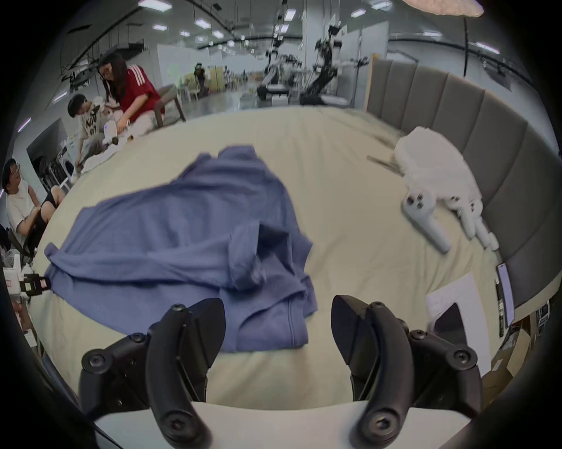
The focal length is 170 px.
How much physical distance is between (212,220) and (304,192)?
0.16 m

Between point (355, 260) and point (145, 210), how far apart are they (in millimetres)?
378

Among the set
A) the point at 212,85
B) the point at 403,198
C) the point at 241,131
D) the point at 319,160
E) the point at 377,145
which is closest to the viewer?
the point at 403,198

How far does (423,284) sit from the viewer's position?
0.542 ft

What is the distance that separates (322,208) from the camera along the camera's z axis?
253 millimetres

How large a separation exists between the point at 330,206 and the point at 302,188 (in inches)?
2.32

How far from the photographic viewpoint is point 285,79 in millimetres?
3059

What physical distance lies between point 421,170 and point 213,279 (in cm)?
45.5

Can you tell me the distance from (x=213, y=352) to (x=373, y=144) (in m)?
0.56

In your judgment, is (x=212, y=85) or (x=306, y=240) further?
(x=212, y=85)

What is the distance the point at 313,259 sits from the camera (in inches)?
7.87

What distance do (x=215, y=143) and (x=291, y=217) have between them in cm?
35.8

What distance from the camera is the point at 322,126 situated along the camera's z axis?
491mm

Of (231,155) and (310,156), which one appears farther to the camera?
(310,156)

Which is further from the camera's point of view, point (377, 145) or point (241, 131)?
point (241, 131)

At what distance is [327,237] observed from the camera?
0.22 meters

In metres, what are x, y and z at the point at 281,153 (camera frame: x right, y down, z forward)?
(0.000, -0.167, 0.364)

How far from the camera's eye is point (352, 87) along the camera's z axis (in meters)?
2.23

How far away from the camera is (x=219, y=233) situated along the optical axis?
22.6cm

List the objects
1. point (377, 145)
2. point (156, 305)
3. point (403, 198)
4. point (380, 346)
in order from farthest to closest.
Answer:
point (377, 145) → point (403, 198) → point (156, 305) → point (380, 346)

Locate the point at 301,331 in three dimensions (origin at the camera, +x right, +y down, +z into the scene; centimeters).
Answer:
(2.0, 10.7, 14.6)

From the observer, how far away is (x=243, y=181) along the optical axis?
28.9cm

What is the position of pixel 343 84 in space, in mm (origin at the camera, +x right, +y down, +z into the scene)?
(1312, -2988, 2532)
